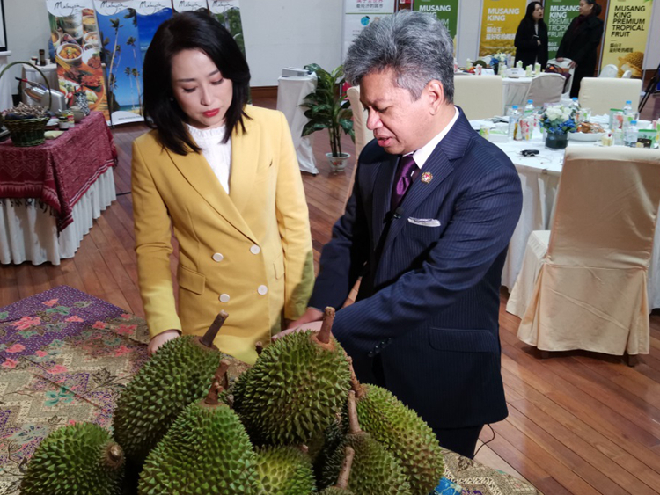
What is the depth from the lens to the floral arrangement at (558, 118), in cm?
434.4
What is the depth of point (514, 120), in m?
4.730
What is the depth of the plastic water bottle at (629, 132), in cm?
433.6
